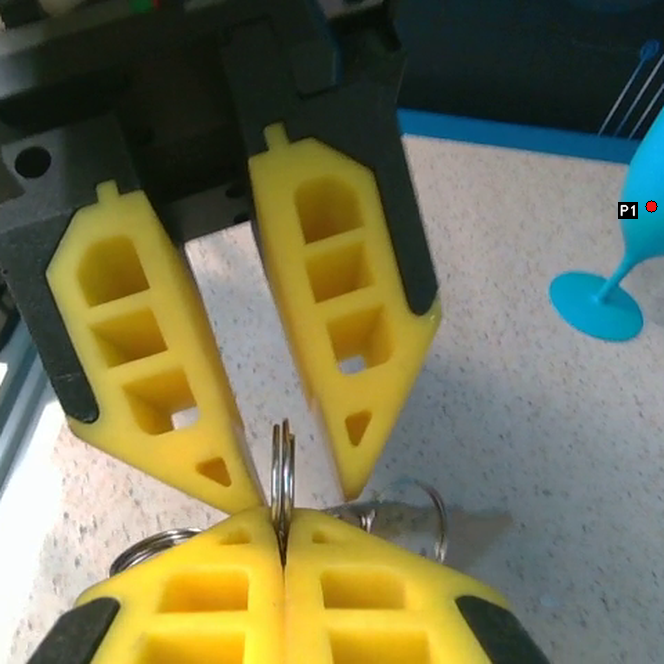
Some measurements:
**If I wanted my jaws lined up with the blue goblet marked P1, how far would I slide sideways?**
0.231 m right

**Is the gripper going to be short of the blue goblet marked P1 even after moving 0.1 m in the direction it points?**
yes

